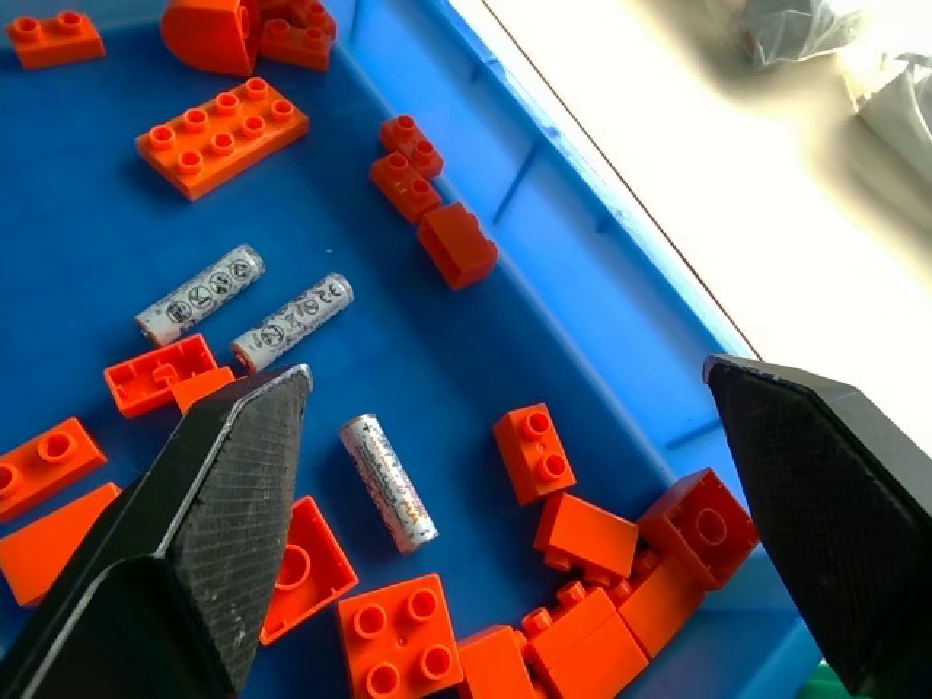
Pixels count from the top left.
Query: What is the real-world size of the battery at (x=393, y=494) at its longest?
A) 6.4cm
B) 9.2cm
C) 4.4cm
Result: C) 4.4cm
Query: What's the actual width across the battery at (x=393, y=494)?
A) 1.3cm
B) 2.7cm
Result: A) 1.3cm
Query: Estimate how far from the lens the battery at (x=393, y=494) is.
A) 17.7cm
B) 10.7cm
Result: A) 17.7cm
